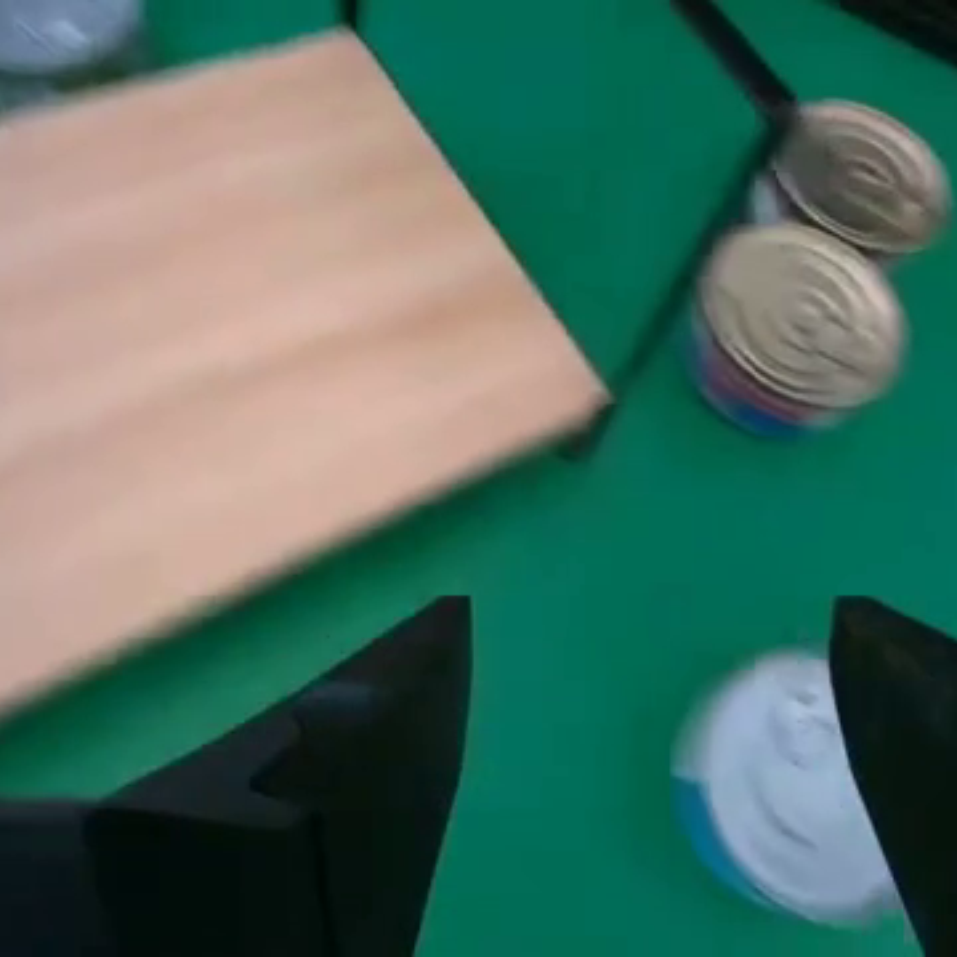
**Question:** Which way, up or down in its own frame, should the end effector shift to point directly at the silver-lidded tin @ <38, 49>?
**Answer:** up

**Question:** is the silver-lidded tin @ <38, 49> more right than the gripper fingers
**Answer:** no

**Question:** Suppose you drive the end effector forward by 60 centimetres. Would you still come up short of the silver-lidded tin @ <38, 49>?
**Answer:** no

